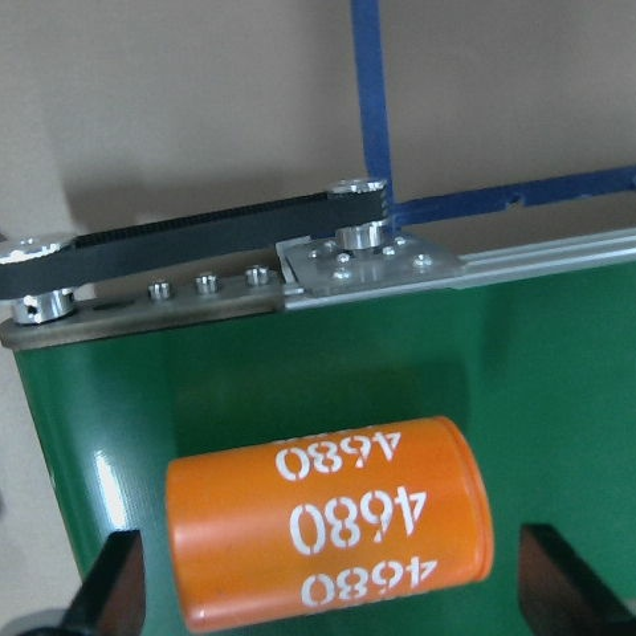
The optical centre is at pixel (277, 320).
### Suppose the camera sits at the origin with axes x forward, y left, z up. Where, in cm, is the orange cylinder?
15.4, -0.9, -5.1

